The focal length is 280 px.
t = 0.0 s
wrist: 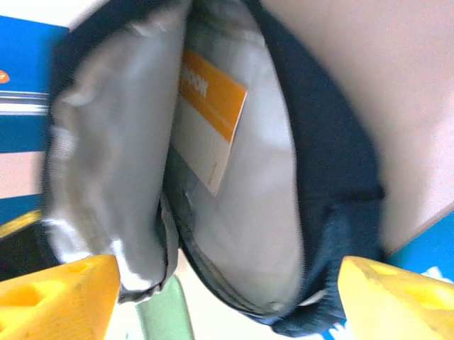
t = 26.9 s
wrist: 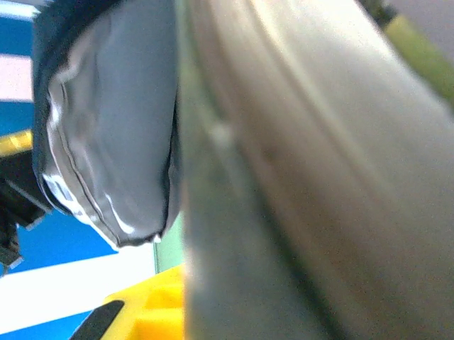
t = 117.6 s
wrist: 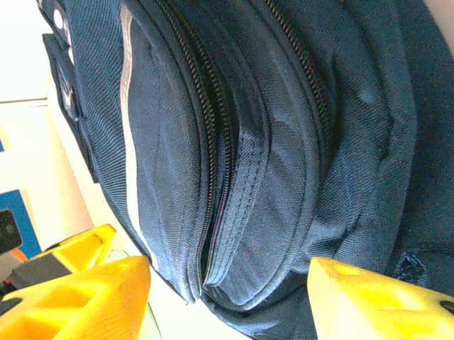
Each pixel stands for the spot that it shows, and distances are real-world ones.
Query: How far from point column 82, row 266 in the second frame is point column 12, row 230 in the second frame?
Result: Around 22 inches, point to point.
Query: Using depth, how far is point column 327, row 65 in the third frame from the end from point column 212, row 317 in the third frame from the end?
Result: The distance is about 16 inches.
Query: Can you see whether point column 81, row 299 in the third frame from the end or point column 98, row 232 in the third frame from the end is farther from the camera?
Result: Point column 98, row 232 in the third frame from the end is further.
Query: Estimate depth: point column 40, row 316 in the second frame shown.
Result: Maybe 25 inches.
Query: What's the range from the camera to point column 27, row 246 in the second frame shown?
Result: Roughly 25 inches from the viewpoint.
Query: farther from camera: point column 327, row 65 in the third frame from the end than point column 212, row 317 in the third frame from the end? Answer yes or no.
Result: no
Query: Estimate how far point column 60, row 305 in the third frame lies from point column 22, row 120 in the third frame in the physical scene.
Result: My estimate is 35 inches.
